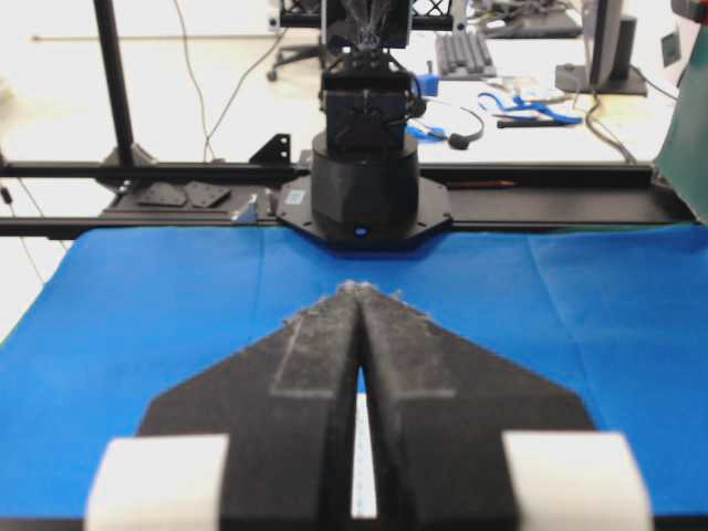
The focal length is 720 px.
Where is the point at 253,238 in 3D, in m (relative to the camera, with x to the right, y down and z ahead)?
(-0.081, -0.033, 0.607)

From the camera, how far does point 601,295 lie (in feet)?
1.76

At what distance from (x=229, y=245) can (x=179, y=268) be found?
50 mm

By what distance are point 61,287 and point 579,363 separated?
1.245 feet

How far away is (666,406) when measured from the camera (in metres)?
0.43

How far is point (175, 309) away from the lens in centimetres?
51.9

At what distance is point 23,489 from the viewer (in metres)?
0.38

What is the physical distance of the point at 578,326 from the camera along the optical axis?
502 millimetres

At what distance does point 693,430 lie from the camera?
413mm

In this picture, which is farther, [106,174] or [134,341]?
[106,174]

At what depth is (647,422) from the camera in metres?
0.42

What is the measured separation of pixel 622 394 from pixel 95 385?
32.6 centimetres

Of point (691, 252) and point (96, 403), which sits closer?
point (96, 403)

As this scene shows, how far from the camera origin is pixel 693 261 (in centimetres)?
58.1

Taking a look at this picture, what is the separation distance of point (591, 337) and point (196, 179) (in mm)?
430

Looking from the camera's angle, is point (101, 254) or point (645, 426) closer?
point (645, 426)

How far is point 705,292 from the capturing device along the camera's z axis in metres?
0.54

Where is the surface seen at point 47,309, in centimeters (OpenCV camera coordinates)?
(-22.0, 2.3, 52.1)

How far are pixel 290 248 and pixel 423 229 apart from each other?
0.11m

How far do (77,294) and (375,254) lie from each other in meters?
0.23

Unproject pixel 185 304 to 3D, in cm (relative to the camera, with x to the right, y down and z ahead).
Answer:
(-12.0, 2.0, 52.3)
